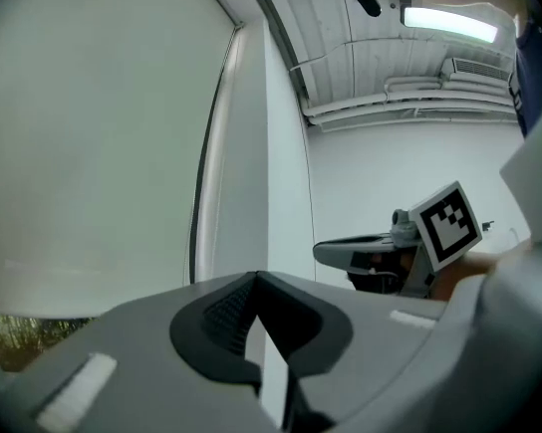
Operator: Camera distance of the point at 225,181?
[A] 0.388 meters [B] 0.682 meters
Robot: [A] 0.388 meters
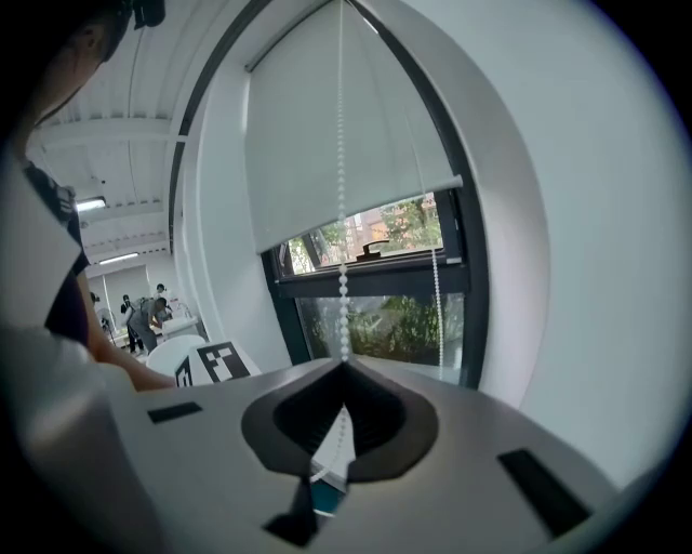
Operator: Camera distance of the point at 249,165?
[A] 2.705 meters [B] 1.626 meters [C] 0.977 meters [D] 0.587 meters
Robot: [D] 0.587 meters
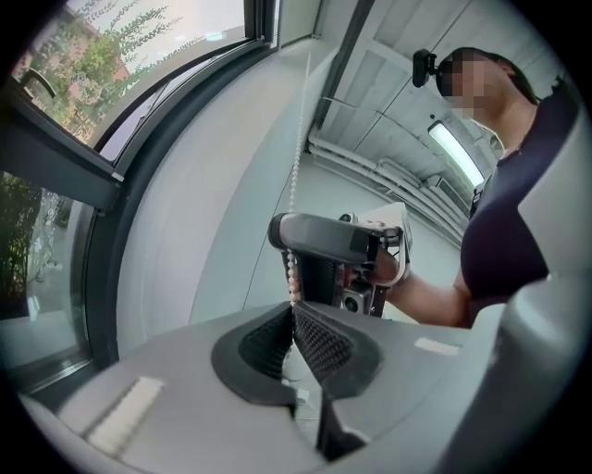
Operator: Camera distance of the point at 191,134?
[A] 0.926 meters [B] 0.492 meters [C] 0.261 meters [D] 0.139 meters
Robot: [C] 0.261 meters
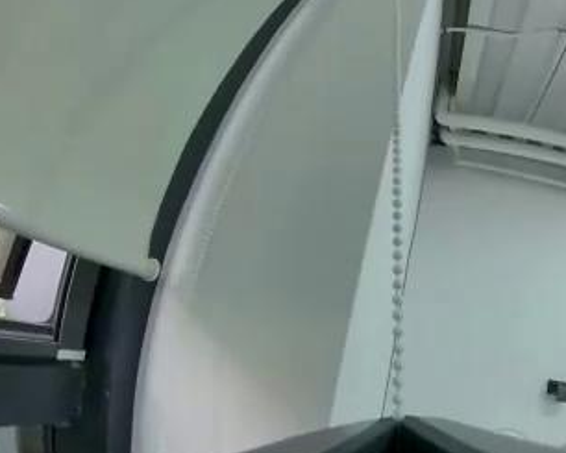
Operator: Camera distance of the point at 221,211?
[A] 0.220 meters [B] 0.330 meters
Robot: [B] 0.330 meters
